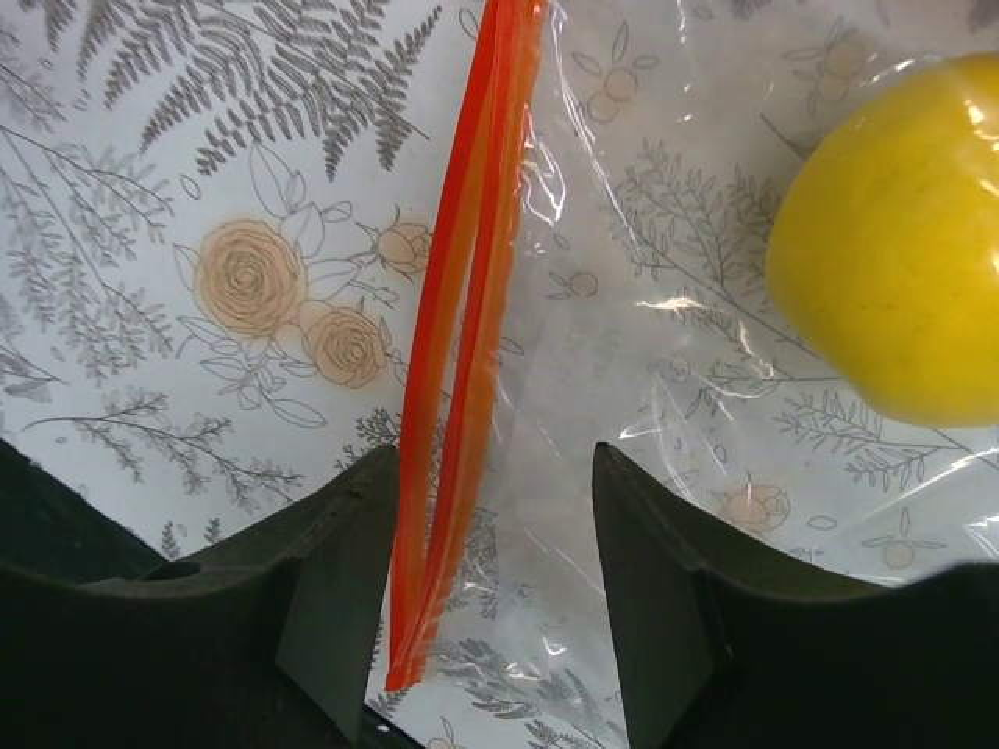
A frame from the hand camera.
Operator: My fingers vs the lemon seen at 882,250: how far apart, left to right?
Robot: That's 75 millimetres right.
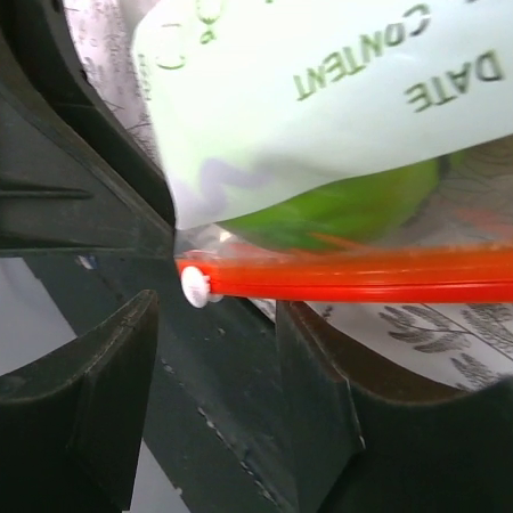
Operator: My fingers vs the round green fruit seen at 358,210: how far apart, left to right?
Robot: That's 33 millimetres right.
